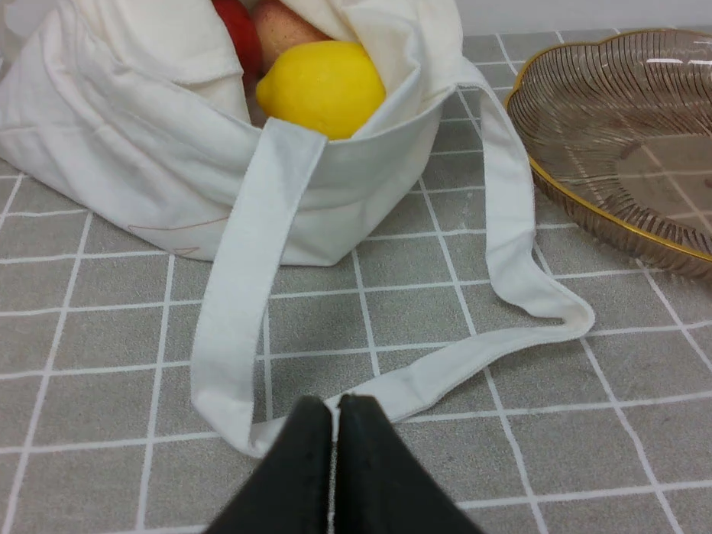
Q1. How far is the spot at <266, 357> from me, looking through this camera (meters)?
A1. 0.297 m

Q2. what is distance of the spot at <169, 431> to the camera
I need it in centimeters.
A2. 27.2 cm

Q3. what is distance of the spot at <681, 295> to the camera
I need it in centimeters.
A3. 33.4 cm

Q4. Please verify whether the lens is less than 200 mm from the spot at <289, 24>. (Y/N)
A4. N

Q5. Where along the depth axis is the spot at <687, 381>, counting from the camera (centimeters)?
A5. 29.5 cm

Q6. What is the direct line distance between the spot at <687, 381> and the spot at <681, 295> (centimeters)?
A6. 5.4 cm

